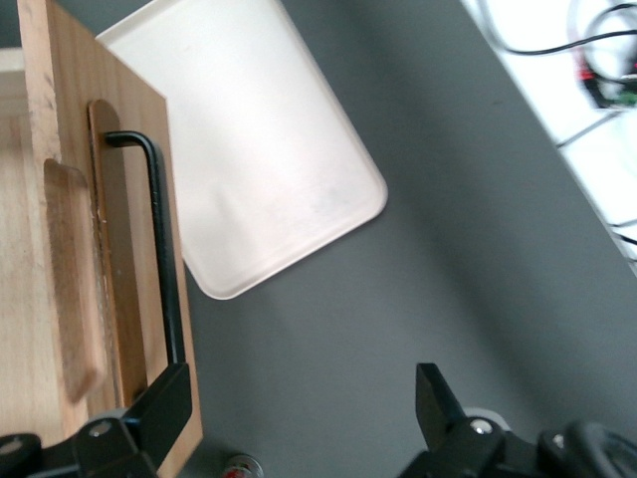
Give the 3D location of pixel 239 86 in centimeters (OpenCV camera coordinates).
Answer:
(-10.9, -19.9, 49.6)

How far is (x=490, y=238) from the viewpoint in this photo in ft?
1.573

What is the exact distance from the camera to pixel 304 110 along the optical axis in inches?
19.38

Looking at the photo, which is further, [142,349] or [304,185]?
[304,185]

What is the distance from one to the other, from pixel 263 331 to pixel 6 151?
0.334 metres

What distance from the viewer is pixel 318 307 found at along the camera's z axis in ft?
1.629

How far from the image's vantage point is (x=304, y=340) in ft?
1.638

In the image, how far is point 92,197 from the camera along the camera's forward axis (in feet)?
0.588

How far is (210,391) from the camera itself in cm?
51.1

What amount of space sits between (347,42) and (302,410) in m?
0.480

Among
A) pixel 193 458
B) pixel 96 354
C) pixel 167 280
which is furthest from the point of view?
pixel 193 458

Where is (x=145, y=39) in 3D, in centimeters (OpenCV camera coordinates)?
(-23.4, -26.5, 50.2)

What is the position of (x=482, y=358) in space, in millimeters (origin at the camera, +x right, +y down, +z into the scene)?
(201, 151, 482)

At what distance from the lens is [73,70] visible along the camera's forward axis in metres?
0.177

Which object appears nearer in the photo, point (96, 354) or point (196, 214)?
point (96, 354)

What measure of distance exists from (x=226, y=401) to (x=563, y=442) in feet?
1.607

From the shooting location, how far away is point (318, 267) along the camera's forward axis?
0.495 meters

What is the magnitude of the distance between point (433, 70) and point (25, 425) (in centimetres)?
53.2

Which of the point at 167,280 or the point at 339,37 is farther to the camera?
the point at 339,37

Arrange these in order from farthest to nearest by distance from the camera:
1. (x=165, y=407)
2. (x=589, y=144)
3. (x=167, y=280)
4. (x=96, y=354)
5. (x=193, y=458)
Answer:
(x=193, y=458) → (x=589, y=144) → (x=167, y=280) → (x=96, y=354) → (x=165, y=407)

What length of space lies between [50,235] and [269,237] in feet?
1.131

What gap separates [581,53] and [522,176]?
169 millimetres

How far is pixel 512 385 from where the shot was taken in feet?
1.576
